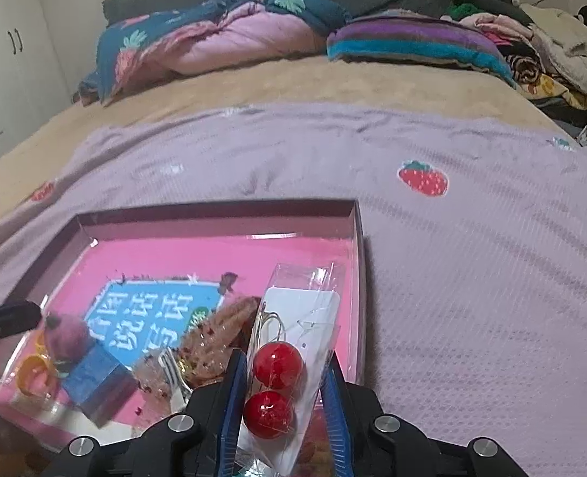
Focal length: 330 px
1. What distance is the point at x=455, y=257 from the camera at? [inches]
9.7
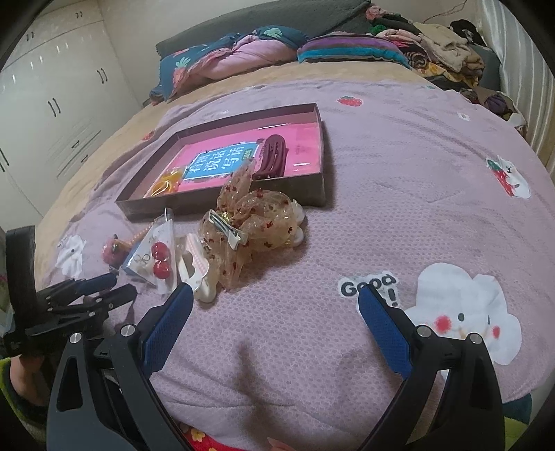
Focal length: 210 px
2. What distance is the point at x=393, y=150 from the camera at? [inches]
9.8
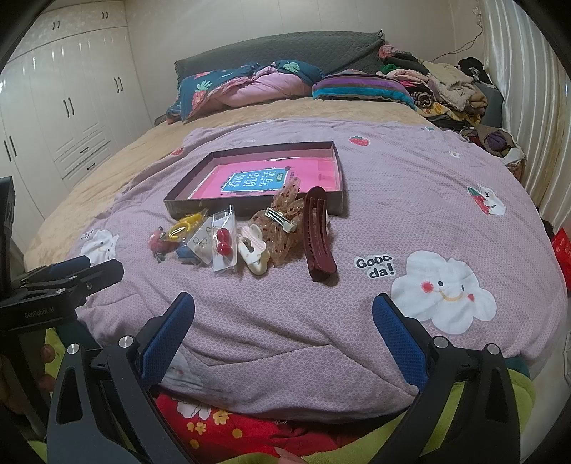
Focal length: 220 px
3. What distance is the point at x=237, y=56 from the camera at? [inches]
63.3
